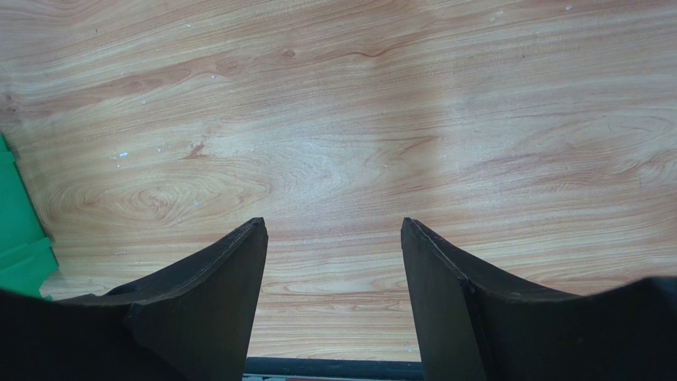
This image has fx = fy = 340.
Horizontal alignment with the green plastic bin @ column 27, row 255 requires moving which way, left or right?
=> left
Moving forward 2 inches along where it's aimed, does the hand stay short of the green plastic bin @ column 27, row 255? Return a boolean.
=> true
